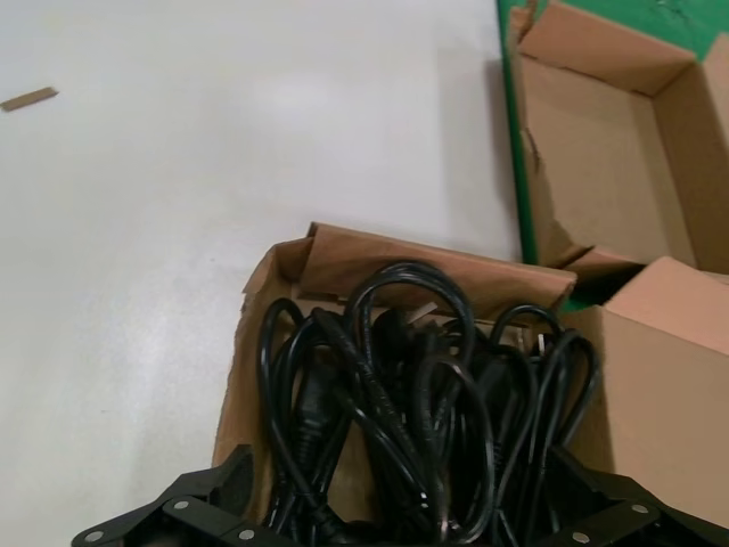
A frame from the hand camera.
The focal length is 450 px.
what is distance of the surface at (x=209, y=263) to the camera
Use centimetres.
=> 28
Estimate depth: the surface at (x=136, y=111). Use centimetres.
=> 31
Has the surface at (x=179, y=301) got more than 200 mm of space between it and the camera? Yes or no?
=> yes
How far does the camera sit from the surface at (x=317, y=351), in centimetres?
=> 25
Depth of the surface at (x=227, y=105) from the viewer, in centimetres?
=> 33
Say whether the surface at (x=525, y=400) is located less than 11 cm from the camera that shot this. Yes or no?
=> no
